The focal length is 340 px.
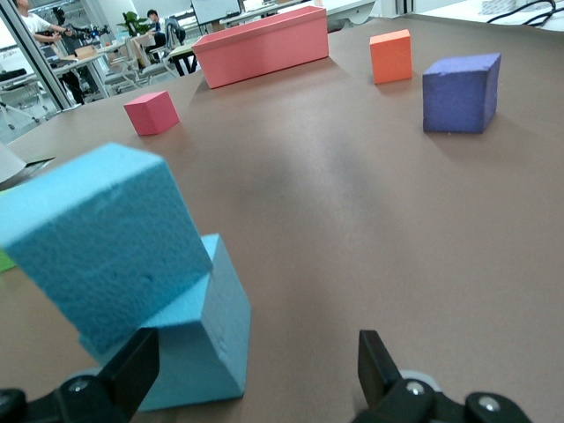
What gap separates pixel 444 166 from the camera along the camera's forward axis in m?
0.309

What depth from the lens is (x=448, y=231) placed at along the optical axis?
0.239 m

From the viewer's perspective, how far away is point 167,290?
15.0cm

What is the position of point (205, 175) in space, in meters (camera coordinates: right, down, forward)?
(-0.097, -0.046, 0.421)

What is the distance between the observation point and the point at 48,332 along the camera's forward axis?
0.825 feet

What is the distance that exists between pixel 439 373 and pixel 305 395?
6.5 centimetres

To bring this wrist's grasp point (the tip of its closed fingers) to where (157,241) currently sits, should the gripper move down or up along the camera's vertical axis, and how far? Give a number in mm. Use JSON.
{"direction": "up", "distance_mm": 48}

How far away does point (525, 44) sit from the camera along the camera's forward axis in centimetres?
54.9

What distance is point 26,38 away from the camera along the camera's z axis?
1066mm

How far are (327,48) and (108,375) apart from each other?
86.0 centimetres

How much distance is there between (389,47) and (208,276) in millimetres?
508

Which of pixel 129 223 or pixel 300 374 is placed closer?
pixel 129 223

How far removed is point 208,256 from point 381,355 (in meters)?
0.087

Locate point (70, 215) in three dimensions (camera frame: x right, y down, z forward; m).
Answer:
(-0.073, 0.001, 0.116)

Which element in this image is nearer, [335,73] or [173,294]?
[173,294]

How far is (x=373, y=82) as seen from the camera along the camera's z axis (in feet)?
1.892

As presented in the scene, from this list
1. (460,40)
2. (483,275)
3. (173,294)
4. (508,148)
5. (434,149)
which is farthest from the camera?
(460,40)

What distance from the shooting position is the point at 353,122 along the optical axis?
448 millimetres

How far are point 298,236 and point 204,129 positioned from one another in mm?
377

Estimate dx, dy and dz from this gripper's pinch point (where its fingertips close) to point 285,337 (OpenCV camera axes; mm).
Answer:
(11, 13, 35)

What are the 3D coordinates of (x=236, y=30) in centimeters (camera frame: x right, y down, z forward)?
(-12.7, -48.8, 90.6)

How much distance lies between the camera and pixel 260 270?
0.254m

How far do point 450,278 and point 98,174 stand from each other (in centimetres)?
19.7

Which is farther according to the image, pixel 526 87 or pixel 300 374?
pixel 526 87

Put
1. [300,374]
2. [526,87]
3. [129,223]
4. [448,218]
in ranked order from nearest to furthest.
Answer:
1. [129,223]
2. [300,374]
3. [448,218]
4. [526,87]

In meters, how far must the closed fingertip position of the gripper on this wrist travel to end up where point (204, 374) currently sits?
0.033

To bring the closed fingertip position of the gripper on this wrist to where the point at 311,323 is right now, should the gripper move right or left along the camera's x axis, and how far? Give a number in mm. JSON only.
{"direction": "right", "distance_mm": 27}
